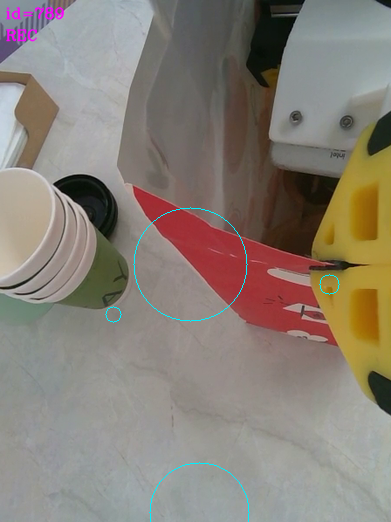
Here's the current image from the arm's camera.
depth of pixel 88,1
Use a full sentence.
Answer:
The camera depth at pixel 88,1 is 0.547 metres.
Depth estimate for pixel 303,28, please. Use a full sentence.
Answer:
Pixel 303,28 has a depth from the camera of 0.140 metres.
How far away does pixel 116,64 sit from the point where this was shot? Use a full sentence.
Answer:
Seen from the camera, pixel 116,64 lies at a depth of 0.486 metres.
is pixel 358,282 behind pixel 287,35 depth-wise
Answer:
No.
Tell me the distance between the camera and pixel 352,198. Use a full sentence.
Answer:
Pixel 352,198 is at a depth of 0.070 metres.
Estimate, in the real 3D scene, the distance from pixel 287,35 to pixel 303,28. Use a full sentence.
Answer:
Between pixel 287,35 and pixel 303,28, the distance is 0.042 metres.
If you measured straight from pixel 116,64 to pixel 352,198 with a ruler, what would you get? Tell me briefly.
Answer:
Straight-line distance, pixel 116,64 to pixel 352,198: 0.513 metres.
